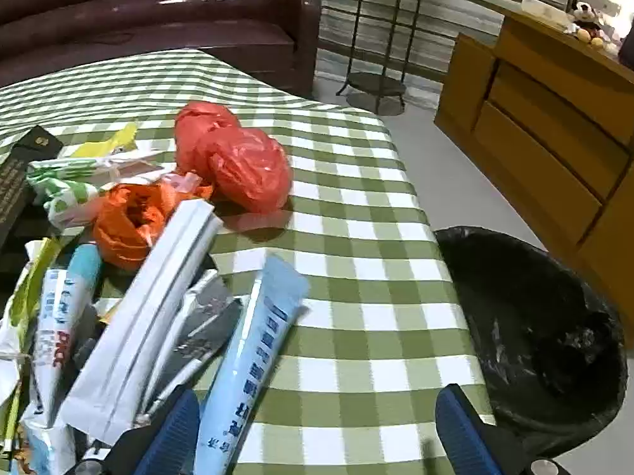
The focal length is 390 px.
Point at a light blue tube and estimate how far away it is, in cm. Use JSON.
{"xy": [249, 358], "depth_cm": 12.4}
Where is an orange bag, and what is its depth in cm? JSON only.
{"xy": [129, 219], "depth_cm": 14.5}
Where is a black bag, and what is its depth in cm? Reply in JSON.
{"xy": [541, 327], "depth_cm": 37.3}
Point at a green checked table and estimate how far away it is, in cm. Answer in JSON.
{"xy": [357, 289], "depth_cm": 17.6}
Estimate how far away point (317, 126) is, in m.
0.277
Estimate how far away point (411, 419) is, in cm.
13.7
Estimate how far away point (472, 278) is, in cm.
38.1
